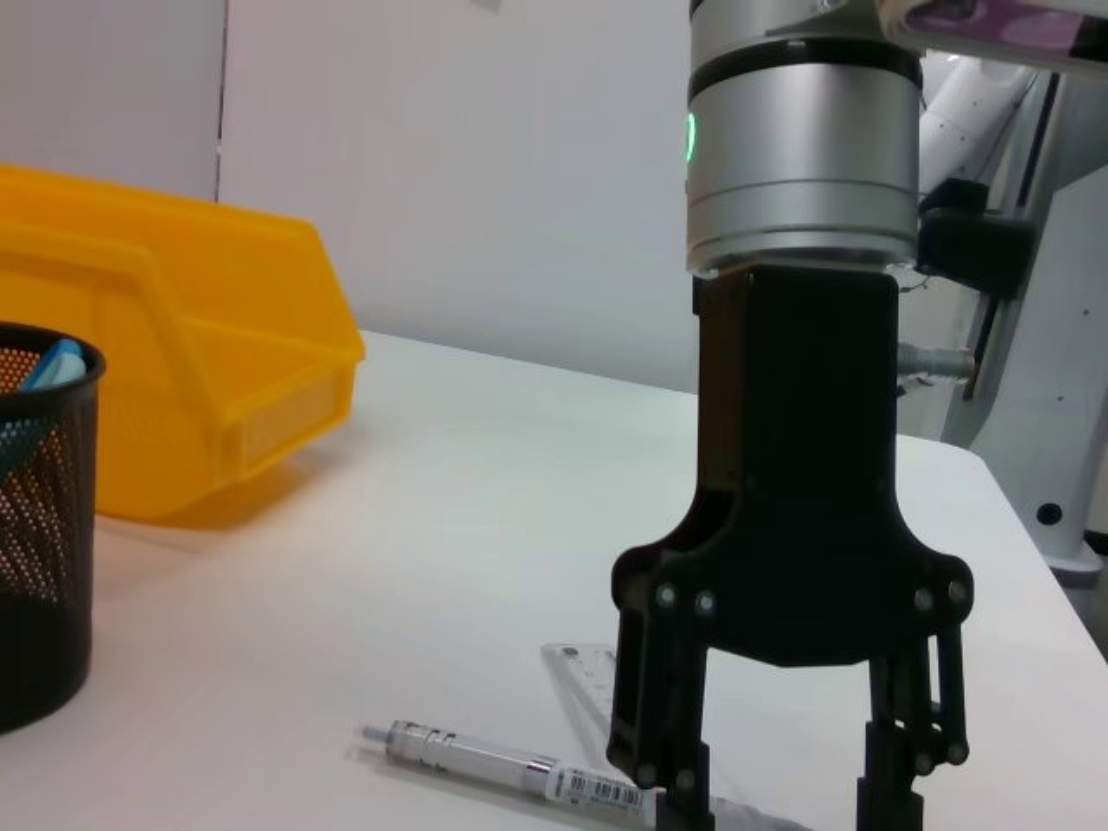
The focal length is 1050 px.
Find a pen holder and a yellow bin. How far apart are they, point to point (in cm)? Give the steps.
Pen holder: at (47, 425), depth ≈ 29.4 cm
Yellow bin: at (213, 307), depth ≈ 55.1 cm
Offset across the image ≈ 6.9 cm
Depth offset = 55.1 - 29.4 = 25.7 cm
Distance = √(offset across the image² + depth offset²) = √(6.9² + 25.7²) = 26.6 cm
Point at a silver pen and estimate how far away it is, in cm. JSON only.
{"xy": [575, 788], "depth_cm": 31.3}
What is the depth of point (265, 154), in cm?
84.8
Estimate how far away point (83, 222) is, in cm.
55.7
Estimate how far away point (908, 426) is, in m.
2.356
